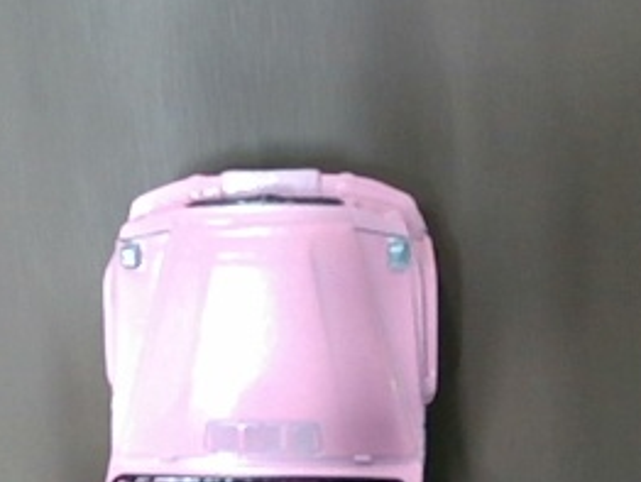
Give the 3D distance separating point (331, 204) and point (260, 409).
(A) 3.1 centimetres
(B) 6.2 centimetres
A
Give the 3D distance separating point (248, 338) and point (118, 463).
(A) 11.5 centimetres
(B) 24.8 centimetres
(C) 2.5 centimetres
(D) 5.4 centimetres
C
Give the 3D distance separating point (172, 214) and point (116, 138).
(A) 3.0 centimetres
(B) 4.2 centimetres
A
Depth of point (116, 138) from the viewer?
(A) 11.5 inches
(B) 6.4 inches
B
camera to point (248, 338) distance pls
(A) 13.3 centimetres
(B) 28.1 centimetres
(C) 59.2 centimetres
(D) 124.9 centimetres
A
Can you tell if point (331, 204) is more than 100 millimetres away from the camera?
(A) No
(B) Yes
B
